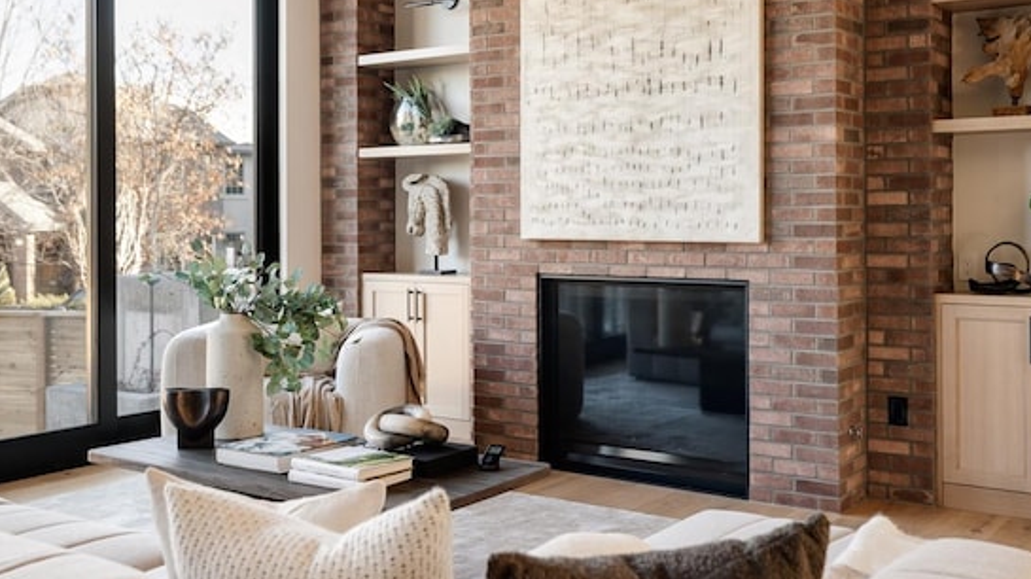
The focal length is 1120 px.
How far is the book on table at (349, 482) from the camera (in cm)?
298.2
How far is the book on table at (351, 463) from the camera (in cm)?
301.2
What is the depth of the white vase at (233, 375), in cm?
351.4
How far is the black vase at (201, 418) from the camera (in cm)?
339.8
